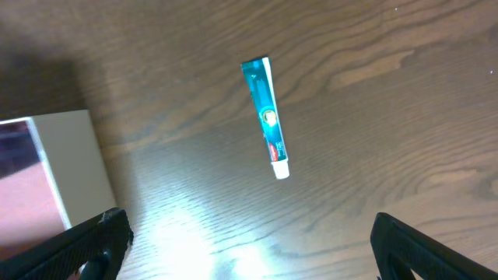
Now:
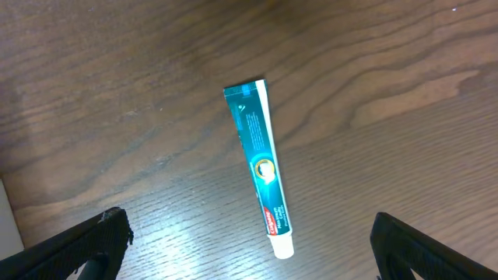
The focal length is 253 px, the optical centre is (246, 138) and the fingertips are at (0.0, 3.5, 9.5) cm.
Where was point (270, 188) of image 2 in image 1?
[273, 129]
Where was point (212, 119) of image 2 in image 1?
[233, 85]
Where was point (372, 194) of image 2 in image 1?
[342, 138]
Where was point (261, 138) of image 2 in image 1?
[267, 97]
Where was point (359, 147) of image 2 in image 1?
[333, 104]
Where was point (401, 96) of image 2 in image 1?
[361, 68]
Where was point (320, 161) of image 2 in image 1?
[306, 114]
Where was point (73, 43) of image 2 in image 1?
[141, 33]
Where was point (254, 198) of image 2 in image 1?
[261, 139]
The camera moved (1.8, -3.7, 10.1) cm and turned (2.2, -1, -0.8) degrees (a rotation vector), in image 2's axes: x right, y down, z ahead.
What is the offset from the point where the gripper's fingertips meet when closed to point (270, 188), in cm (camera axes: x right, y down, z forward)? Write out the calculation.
Same point in image 1: (273, 129)
Lens distortion: small
With the camera's turn undone = (273, 129) rotated by (-2.2, 1, 0.8) degrees = (278, 139)
Disparity in y = 139 - 188 = -49 px
Pixels from centre = 139 - 138 = 1 px
Depth = (focal length * move down - pixels from centre * move ahead) / disparity = (253 * (-3.7) - 1 * 10.1) / (-49) = (-936.1 - 10.1) / (-49) = -946.2 / (-49) = 19.3 cm
Right of the camera = (x - centre x) * depth / focal length = (270 - 246) * 19.3 / 253 = 1.8 cm
Down from the camera = (y - centre y) * depth / focal length = (188 - 138) * 19.3 / 253 = 3.8 cm
From the fingertips = (right, down, depth) - fingertips = (1.8, 3.8, 19.3) - (0.0, 3.5, 9.5) = (1.8, 0.3, 9.8) cm
Between the fingers? no
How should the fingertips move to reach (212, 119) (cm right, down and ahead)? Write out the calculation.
Same point in image 1: (233, 85)
Lens distortion: small
With the camera's turn undone = (233, 85) rotated by (-2.2, 1, 0.8) degrees = (238, 95)
Disparity in x = 238 - 212 = 26 px
Pixels from centre = 238 - 246 = -8 px
Depth = (focal length * move right - pixels from centre * move ahead) / disparity = (253 * 1.8 - (-8) * 10.1) / 26 = (455.4 - (-80.8)) / 26 = 536.2 / 26 = 20.6 cm
Right of the camera = (x - centre x) * depth / focal length = (212 - 246) * 20.6 / 253 = -2.8 cm
Down from the camera = (y - centre y) * depth / focal length = (119 - 138) * 20.6 / 253 = -1.5 cm
From the fingertips = (right, down, depth) - fingertips = (-2.8, -1.5, 20.6) - (0.0, 3.5, 9.5) = (-2.8, -5.0, 11.1) cm
Between the fingers? no
